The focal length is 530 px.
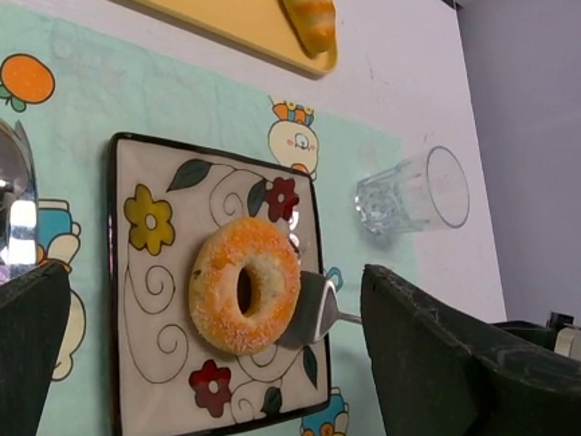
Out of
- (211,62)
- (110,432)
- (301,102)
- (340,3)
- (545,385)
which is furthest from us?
(340,3)

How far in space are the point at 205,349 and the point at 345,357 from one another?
176 mm

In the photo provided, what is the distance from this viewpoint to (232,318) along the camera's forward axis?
1.216ft

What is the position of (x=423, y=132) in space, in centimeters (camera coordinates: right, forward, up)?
(17.3, 71.8, 11.3)

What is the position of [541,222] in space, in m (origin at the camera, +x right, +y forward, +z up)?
(0.375, 0.836, -0.006)

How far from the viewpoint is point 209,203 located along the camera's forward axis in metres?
0.41

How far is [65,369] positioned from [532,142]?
77.4 cm

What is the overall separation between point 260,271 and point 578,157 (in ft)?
2.03

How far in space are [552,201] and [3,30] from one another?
0.77 m

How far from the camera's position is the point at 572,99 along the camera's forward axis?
0.82m

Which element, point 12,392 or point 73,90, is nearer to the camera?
point 12,392

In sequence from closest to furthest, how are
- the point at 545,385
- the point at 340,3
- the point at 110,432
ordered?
the point at 545,385, the point at 110,432, the point at 340,3

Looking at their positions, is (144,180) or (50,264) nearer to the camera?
(50,264)

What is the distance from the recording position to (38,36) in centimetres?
33.8

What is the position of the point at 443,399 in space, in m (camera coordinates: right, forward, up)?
(0.027, 0.097, -0.032)

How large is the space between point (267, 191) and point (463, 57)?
0.56m

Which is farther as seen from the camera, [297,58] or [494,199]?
[494,199]

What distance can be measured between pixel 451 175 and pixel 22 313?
0.50 meters

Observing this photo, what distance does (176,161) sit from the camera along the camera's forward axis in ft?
1.27

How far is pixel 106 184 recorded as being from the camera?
1.163 feet

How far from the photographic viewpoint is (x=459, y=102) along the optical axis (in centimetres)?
82.2

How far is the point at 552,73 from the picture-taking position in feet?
2.77

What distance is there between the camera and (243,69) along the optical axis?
1.582 feet
